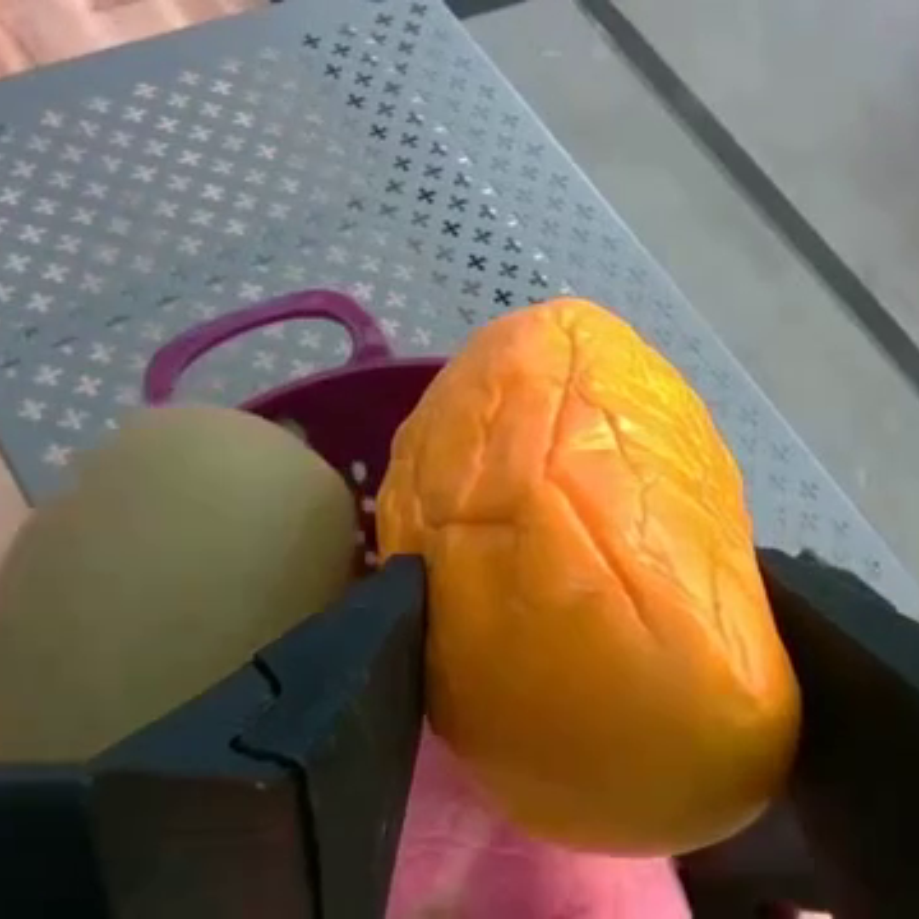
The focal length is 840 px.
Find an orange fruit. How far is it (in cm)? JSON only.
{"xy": [611, 677], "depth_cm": 8.2}
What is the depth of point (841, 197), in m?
1.792
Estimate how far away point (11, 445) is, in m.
0.229
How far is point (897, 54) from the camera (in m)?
2.049
